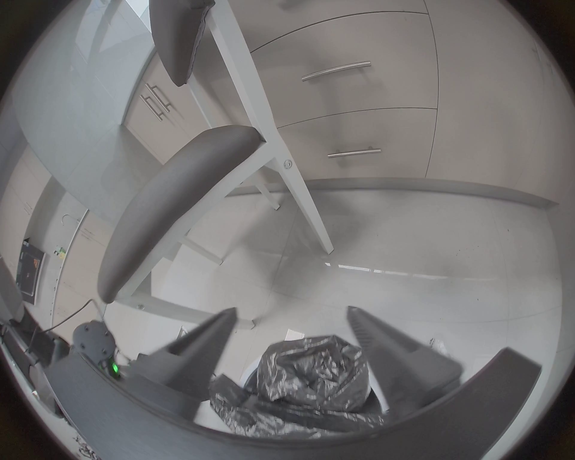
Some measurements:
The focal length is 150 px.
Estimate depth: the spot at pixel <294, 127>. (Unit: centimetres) 40.2 centimetres
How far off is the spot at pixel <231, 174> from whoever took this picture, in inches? 7.3 inches
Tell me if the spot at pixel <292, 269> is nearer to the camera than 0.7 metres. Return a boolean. True
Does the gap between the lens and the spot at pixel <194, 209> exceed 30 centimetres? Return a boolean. False
